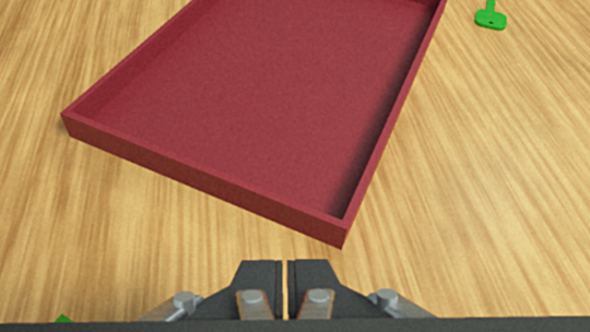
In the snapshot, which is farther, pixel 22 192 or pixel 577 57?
pixel 577 57

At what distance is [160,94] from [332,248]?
161 millimetres

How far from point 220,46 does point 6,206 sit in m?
0.19

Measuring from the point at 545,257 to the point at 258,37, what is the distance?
25.0 centimetres

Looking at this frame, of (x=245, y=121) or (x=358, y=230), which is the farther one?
(x=245, y=121)

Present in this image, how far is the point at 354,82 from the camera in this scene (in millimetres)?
342

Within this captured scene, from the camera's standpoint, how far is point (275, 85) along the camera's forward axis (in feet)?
1.09

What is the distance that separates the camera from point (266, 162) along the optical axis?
28.6 centimetres

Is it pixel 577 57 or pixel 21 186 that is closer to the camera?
pixel 21 186

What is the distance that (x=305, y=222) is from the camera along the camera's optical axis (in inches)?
9.80

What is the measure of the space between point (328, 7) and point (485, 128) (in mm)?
173

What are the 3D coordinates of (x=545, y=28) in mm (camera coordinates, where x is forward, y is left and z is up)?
(413, -217, 119)

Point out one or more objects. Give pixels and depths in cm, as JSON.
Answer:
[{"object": "tray", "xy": [271, 89], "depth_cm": 33.1}, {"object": "key", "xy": [491, 16], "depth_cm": 41.3}]

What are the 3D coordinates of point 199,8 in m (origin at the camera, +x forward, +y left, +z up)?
(0.376, 0.078, 0.128)

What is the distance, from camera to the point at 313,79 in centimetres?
34.1

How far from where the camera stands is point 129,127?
297 mm

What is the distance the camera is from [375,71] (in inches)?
13.86

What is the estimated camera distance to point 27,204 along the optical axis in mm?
257
